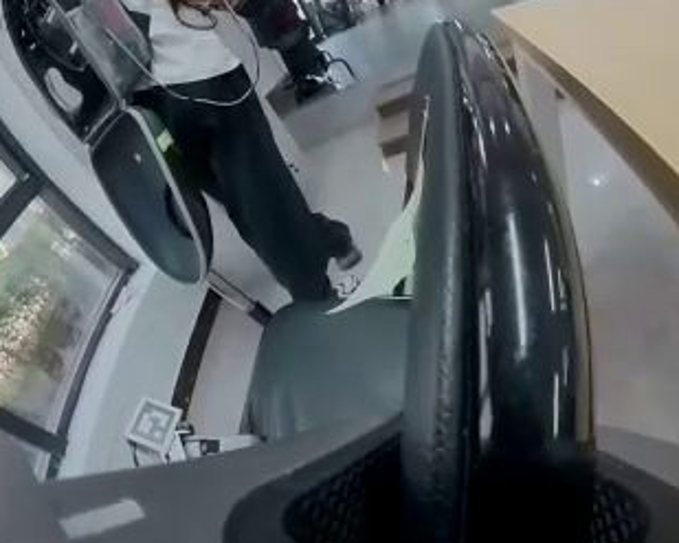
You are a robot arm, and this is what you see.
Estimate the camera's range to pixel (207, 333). 1747 millimetres
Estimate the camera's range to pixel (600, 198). 907 millimetres
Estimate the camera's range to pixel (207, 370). 1601 millimetres
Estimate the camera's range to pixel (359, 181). 1839 millimetres
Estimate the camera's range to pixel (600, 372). 654 millimetres
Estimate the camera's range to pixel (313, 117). 2362 millimetres
